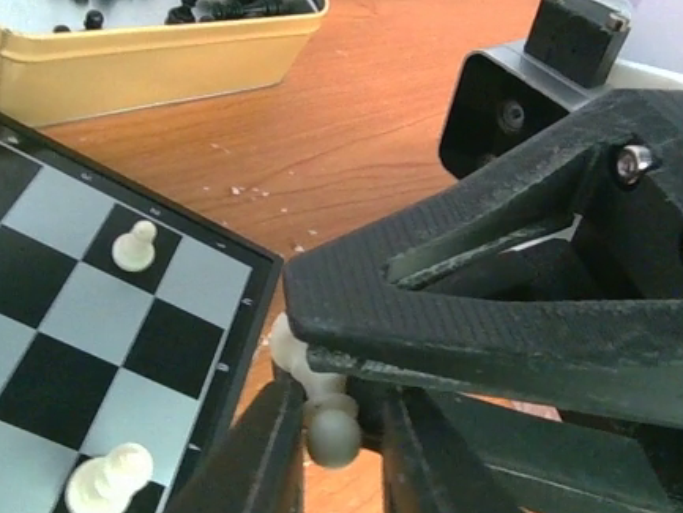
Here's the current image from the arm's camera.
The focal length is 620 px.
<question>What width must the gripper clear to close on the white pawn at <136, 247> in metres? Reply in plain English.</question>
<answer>About 0.015 m across.</answer>
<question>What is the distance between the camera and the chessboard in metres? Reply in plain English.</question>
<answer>Estimated at 0.206 m.</answer>
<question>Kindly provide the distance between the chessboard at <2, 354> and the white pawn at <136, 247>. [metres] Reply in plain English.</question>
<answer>About 0.059 m apart.</answer>
